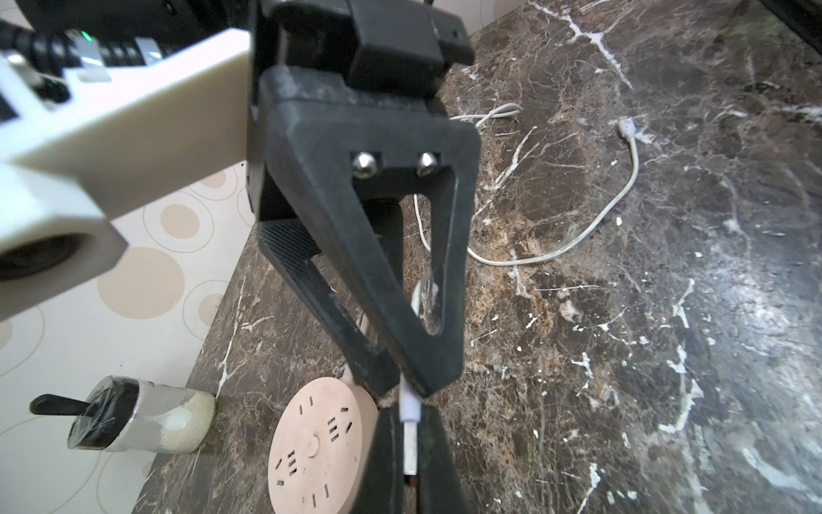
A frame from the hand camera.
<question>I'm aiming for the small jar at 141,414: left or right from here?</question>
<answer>left</answer>
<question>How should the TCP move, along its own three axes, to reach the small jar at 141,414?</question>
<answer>left by 279 millimetres, down by 188 millimetres, forward by 137 millimetres</answer>
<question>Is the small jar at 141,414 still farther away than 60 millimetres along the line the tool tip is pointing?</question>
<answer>yes</answer>
